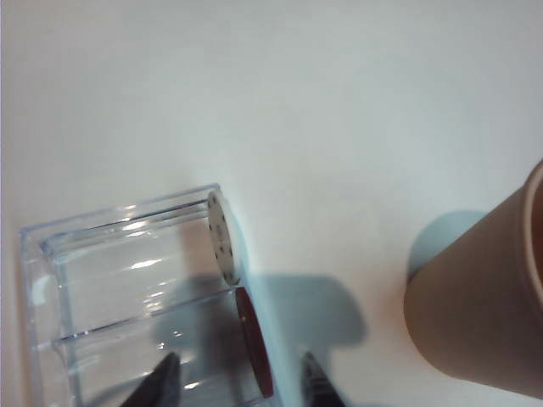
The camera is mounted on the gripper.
The picture puts the point at (x=297, y=251) at a depth of 0.18 meters.
Comparing the point at (x=90, y=114) with the point at (x=419, y=348), the nearer to the camera is the point at (x=419, y=348).
The range from the camera to the point at (x=361, y=103) is 0.21 meters.
From where the picture was taken, the point at (x=58, y=260) is about 0.16 meters away.
The point at (x=291, y=161) is at a depth of 0.19 meters.
In this image, the depth of the point at (x=436, y=232) is roughly 0.19 meters.
